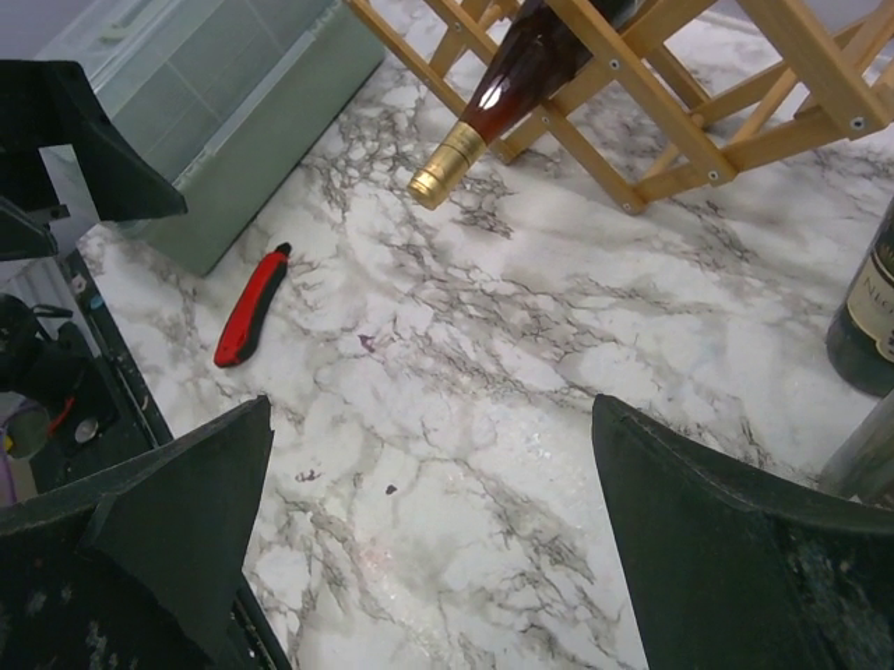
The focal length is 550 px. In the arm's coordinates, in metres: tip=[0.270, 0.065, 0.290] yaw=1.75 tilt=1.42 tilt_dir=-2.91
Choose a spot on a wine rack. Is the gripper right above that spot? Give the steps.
Wine rack: pixel (845, 105)
Where the gripper would land: (570, 563)
Error right in the image ~ 0.190 m
Error up in the image ~ 0.188 m
Image right, in the arm's axes = (cos(yaw), sin(yaw)) = (cos(1.75), sin(1.75)) = (-0.178, 0.984)
Image up, in the arm's axes = (-sin(yaw), cos(yaw)) = (-0.984, -0.178)
Move = error right * image right + error up * image up = 0.190 * (-0.178, 0.984) + 0.188 * (-0.984, -0.178) = (-0.219, 0.153) m
Goal = tip + move = (0.270, 0.065) + (-0.219, 0.153) = (0.051, 0.218) m
Length of the move = sqrt((-0.219)**2 + 0.153**2) = 0.267 m
Lined up (within 0.02 m)? 0.267 >= 0.02, so no
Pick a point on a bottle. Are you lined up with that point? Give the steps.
Bottle: pixel (538, 56)
Where the gripper would land: (570, 563)
Error right in the image ~ 0.038 m, after correcting for the viewing angle (in raw pixels, the point is left of the landing spot)
Error up in the image ~ 0.326 m
Image right, in the arm's axes = (cos(yaw), sin(yaw)) = (cos(1.75), sin(1.75)) = (-0.178, 0.984)
Image up, in the arm's axes = (-sin(yaw), cos(yaw)) = (-0.984, -0.178)
Move = error right * image right + error up * image up = 0.038 * (-0.178, 0.984) + 0.326 * (-0.984, -0.178) = (-0.328, -0.021) m
Goal = tip + move = (0.270, 0.065) + (-0.328, -0.021) = (-0.058, 0.044) m
Length of the move = sqrt((-0.328)**2 + (-0.021)**2) = 0.329 m
Lined up (within 0.02 m)? 0.329 >= 0.02, so no
